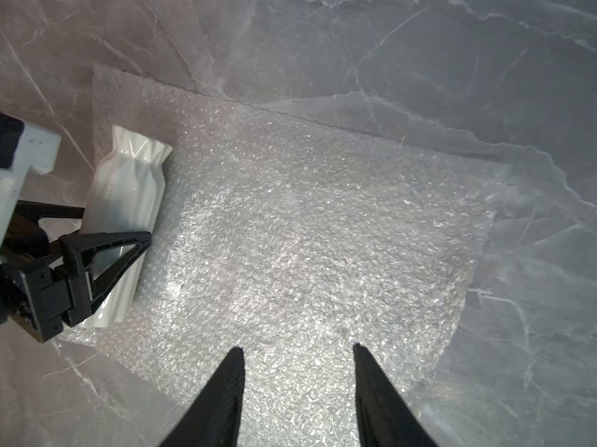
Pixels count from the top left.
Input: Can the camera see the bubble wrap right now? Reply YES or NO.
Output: YES
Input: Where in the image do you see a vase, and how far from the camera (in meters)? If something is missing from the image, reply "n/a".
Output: x=127, y=193, 0.243 m
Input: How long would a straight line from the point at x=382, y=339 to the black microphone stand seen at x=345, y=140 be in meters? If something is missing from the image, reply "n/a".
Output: n/a
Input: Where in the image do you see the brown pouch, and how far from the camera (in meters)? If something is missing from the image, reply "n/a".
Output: n/a
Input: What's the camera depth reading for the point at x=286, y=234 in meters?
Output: ~0.240 m
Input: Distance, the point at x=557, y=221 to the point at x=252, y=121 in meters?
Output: ~0.259 m
